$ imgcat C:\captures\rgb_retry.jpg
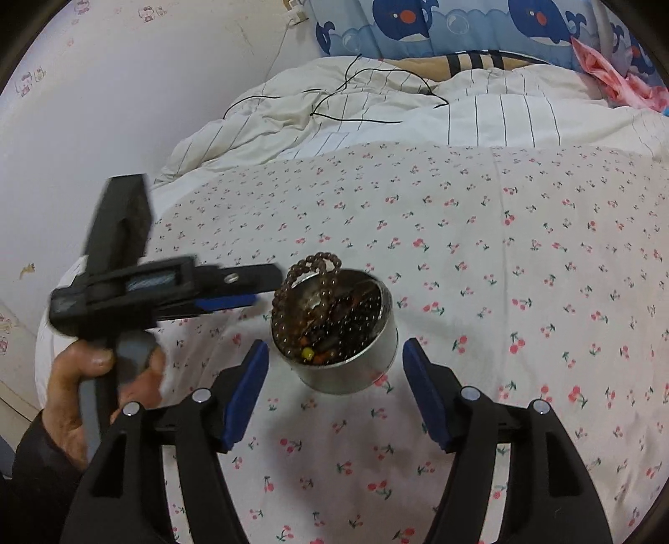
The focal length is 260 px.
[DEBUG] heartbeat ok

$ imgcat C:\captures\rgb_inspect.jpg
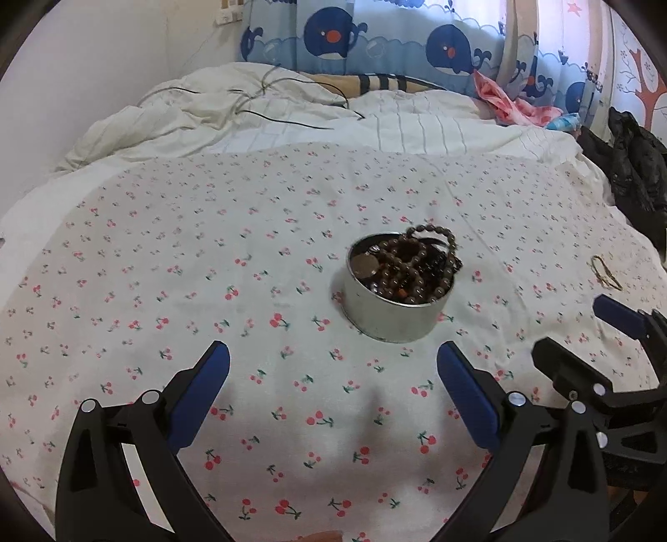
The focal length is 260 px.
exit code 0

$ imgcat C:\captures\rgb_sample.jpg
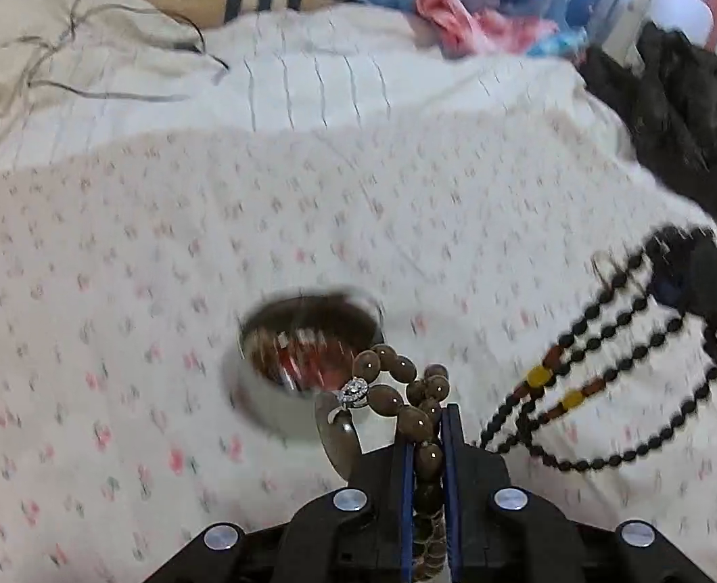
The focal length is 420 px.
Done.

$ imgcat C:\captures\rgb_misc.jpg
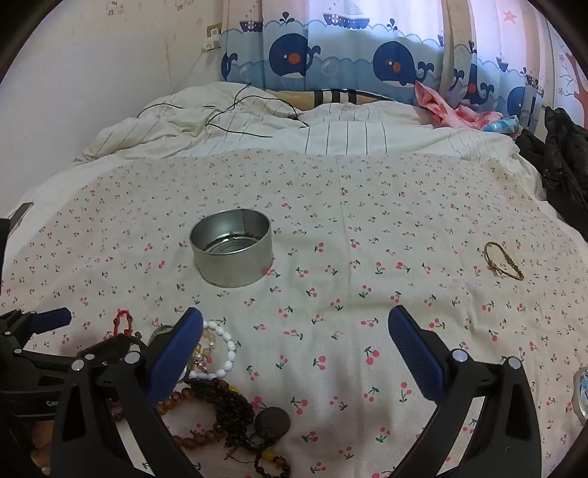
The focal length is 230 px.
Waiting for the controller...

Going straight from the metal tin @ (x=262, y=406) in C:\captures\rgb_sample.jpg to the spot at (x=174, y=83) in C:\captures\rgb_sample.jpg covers 55.8cm.
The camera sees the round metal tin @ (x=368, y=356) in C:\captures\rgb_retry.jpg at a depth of 16.6cm.
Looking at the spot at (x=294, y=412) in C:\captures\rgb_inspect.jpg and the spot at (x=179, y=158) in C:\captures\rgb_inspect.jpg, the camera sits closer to the spot at (x=294, y=412) in C:\captures\rgb_inspect.jpg.
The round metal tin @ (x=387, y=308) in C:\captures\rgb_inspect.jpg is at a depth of 18.7cm.
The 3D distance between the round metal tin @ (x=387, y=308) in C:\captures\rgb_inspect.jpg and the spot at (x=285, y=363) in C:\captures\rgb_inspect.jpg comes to 8.8cm.
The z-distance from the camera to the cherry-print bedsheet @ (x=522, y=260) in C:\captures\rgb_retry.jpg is 19.3cm.
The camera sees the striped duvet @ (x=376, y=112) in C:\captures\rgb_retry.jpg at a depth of 52.4cm.
